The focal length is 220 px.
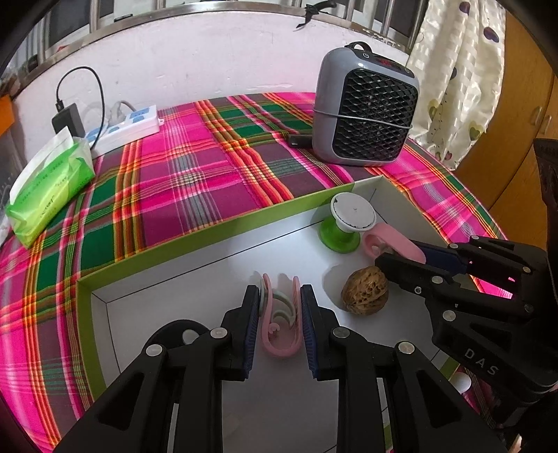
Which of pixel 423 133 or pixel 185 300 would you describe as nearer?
pixel 185 300

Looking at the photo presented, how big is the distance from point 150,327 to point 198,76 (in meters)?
0.433

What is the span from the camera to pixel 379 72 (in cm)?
13.5

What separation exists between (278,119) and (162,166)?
189 millimetres

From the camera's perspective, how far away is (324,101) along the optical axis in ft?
0.553

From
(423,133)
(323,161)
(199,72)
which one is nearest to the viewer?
(323,161)

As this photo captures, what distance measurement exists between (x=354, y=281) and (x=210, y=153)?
19.6cm

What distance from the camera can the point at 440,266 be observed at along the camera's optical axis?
11.5 centimetres

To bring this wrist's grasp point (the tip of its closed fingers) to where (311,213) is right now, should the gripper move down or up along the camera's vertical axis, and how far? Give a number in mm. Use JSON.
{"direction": "up", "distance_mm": 52}

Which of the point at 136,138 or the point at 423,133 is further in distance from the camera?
the point at 423,133

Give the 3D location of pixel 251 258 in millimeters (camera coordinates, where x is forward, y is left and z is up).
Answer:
(143, 18, -14)

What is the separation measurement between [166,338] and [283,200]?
0.138 meters

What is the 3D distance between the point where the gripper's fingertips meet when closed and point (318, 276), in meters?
0.030

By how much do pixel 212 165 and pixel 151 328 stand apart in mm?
163

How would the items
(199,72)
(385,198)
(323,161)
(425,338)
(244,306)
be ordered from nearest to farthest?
(244,306), (425,338), (385,198), (323,161), (199,72)

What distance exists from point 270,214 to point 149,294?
95 mm

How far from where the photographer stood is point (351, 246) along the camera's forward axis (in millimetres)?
152

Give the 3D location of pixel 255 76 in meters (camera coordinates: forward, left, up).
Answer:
(0.360, 0.050, 0.341)

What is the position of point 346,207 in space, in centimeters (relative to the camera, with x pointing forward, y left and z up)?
(13.7, -4.5, 2.0)

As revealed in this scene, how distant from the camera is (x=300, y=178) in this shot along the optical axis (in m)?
0.205

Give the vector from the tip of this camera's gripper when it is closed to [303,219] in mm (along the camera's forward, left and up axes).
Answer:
(23, -18, 47)

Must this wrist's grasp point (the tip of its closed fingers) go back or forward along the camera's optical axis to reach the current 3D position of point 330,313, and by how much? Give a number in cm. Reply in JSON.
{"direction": "back", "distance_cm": 4.0}

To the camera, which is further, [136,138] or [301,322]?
[136,138]

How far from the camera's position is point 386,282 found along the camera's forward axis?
0.117 metres

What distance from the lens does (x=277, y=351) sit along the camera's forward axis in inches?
3.90

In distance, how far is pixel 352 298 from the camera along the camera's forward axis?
11.5 centimetres

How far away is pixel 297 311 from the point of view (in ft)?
0.362
